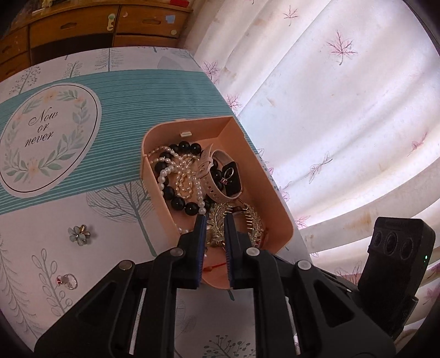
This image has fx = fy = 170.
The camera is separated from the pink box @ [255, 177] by 8.5 inches.
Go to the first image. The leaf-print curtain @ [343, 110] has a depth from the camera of 9.6 inches.
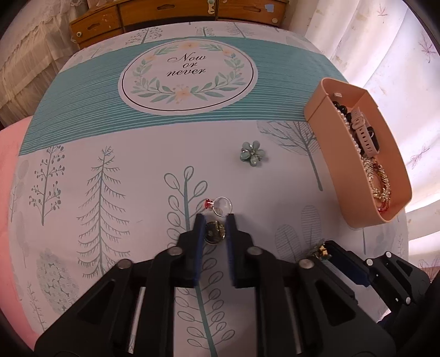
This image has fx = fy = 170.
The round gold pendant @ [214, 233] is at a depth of 5.0 inches.
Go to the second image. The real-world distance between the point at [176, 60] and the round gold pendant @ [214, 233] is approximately 9.4 inches.
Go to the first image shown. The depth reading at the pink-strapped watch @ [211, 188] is 6.9 inches.
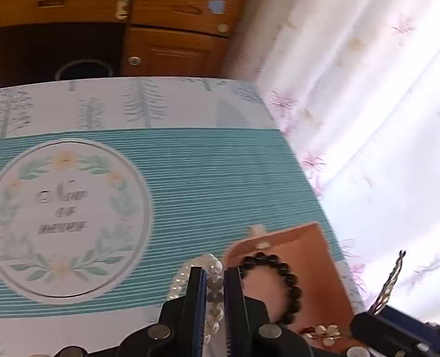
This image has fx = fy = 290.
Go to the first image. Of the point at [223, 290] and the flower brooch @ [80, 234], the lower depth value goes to the flower brooch @ [80, 234].
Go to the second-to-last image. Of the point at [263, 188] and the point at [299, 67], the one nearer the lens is the point at [263, 188].
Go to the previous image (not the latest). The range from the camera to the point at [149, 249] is 4.7 inches.
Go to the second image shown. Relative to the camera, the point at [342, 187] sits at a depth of 5.4 inches.
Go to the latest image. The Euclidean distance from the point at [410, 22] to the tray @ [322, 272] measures 17.6 inches.
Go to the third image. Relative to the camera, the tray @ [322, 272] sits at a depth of 12.0 inches.
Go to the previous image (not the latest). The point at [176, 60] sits 8.3 inches from the camera.
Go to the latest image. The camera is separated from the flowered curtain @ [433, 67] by 11.0 inches.
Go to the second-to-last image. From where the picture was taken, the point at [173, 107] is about 6.8 inches away.
